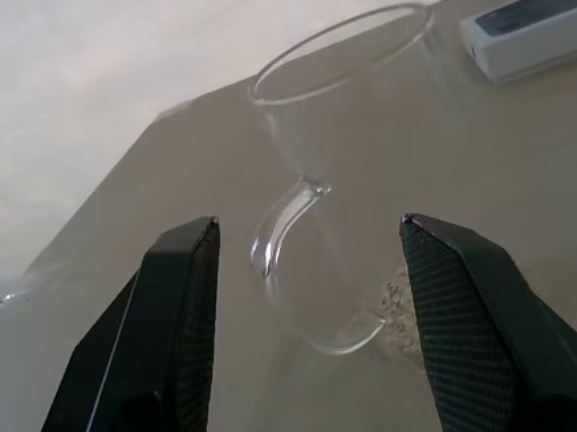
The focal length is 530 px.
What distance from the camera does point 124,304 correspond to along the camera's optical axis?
2.84 inches

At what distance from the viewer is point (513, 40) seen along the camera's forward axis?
342mm

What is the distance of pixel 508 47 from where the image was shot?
34.5 cm

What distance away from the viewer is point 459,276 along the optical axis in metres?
0.076

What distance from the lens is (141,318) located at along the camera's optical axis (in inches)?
2.63

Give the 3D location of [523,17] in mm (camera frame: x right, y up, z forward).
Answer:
(161, 137, 359)

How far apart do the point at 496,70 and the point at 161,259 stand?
0.339m

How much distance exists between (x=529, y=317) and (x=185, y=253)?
48 millimetres

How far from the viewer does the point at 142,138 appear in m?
0.662

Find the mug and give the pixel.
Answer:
[336, 199]

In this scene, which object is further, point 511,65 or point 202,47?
point 202,47

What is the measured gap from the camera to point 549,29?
1.096ft

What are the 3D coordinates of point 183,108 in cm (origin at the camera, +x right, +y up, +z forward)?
(-14.4, 14.9, 71.1)

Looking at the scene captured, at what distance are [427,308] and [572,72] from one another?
0.303 metres

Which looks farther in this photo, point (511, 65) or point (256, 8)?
point (256, 8)

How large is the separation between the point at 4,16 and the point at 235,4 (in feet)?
1.280

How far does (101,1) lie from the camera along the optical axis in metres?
0.803
